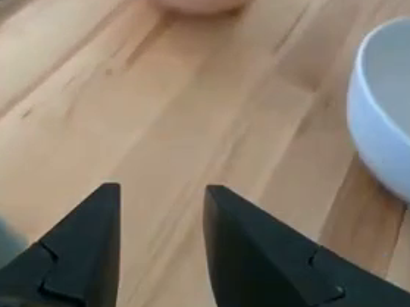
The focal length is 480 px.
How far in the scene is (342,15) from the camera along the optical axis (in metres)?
0.479

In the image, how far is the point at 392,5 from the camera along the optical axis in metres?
0.506

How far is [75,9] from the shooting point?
16.03 inches

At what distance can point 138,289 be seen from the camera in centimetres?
27.4

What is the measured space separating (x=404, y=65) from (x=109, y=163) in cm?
23.2

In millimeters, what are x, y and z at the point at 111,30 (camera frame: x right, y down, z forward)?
(-82, -107, 400)

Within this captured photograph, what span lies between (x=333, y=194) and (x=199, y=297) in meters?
0.123

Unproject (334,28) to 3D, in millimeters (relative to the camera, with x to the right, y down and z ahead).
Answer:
(119, -117, 463)

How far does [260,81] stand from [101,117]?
0.137m

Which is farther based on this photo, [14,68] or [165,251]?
[14,68]

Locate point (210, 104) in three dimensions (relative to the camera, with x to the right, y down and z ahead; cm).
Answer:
(0.3, -3.8, 37.2)

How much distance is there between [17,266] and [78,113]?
28.5 cm

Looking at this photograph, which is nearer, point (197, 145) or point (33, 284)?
point (33, 284)

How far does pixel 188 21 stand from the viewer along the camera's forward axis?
428 mm

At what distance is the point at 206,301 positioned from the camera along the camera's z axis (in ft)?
0.916

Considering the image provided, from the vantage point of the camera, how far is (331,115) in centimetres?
39.2

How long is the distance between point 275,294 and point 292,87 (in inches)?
13.46

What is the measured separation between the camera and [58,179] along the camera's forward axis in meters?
0.303

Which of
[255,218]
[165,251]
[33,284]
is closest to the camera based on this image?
[33,284]

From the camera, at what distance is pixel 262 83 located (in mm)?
398

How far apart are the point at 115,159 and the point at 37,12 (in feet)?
0.554

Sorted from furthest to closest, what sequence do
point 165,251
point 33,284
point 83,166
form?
1. point 83,166
2. point 165,251
3. point 33,284

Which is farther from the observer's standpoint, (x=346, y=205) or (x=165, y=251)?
(x=346, y=205)
